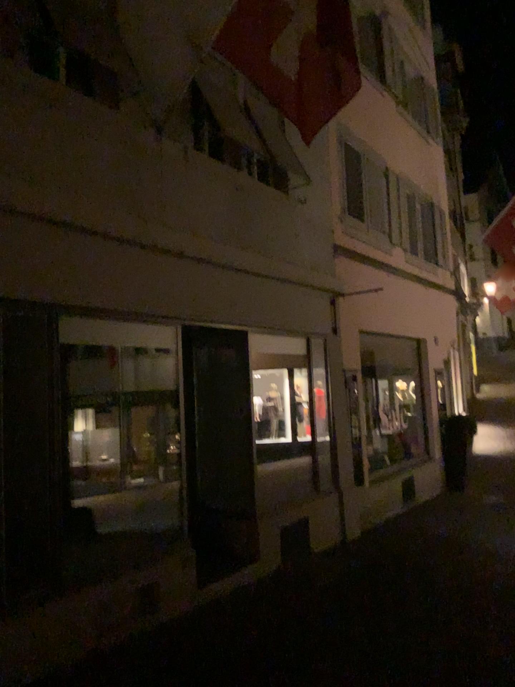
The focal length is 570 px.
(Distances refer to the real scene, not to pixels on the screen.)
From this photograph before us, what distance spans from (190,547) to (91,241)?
8.40ft

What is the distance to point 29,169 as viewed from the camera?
370 centimetres

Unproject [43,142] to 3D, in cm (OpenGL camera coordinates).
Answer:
(-143, 130, -382)

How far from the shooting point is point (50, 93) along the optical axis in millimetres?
3945

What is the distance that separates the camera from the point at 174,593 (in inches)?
177

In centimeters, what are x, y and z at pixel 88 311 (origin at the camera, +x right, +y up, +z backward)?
(-120, 18, -409)

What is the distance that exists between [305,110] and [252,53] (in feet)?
2.60

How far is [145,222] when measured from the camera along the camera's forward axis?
15.1 feet

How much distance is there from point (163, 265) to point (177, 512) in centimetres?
203

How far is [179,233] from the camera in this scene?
193 inches

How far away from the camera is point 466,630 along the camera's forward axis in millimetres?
4246

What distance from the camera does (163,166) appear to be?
4.89 meters

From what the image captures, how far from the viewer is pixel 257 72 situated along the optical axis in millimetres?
4281

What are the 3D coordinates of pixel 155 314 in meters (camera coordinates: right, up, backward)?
(-0.82, 0.18, -4.62)

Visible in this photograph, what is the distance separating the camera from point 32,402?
3621mm

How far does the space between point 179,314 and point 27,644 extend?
2.58 meters
